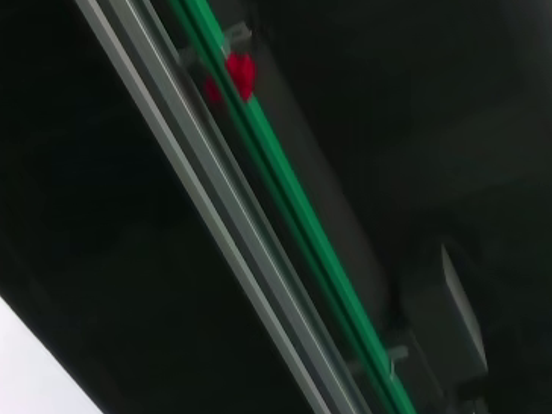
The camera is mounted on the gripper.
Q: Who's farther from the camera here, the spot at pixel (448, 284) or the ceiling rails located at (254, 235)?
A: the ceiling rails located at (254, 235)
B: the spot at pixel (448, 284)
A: B
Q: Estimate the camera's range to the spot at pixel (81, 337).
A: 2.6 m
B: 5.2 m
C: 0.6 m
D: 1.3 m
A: A
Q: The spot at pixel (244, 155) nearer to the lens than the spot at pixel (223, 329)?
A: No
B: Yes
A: B
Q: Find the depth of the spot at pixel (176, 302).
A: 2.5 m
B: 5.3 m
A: A
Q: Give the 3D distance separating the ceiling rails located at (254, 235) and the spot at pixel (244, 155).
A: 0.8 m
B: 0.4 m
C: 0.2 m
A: C
